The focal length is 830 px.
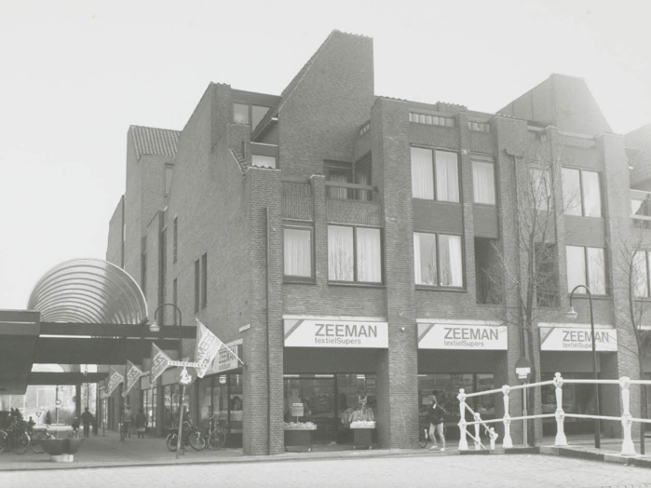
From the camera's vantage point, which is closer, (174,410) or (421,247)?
(421,247)

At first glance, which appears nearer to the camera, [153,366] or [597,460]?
[597,460]

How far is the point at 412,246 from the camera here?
29.6 m

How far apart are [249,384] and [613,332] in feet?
48.7

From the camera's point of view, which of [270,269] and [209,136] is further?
[209,136]

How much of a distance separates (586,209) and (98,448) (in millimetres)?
21753

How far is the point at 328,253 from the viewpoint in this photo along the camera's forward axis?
28751 mm

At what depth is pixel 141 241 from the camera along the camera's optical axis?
5234 cm

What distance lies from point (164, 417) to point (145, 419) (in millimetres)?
1747

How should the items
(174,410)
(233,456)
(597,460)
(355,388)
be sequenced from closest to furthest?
(597,460)
(233,456)
(355,388)
(174,410)

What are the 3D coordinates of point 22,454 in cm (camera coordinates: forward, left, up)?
(2948, 1072, -747)

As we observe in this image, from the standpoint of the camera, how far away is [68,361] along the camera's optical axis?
4289 centimetres

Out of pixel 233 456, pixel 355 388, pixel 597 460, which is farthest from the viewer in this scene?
pixel 355 388

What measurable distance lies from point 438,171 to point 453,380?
802 centimetres

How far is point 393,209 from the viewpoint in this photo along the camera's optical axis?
97.2 ft

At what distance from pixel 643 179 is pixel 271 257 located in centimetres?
2162

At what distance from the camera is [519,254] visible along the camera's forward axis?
3088cm

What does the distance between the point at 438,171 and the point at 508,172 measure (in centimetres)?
290

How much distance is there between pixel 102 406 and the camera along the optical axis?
216 feet

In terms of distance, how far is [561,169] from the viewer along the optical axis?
32.2m

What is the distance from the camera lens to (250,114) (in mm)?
37670

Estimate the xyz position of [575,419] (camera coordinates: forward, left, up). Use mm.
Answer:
(33938, -10263, -7219)

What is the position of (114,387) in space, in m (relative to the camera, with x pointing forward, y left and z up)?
(39.82, 10.13, -6.89)
